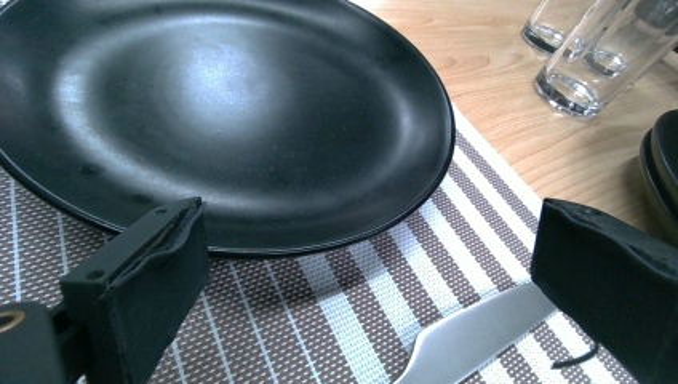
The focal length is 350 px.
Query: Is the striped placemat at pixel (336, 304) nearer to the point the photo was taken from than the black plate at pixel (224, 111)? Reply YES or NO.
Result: YES
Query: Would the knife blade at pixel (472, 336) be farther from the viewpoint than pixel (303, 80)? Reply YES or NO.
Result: NO
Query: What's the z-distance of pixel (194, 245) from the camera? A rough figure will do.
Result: 0.08 m
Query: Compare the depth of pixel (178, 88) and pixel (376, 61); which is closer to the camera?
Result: pixel (178, 88)
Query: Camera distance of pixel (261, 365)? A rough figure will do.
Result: 0.12 m
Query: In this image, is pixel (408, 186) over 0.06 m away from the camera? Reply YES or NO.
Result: YES
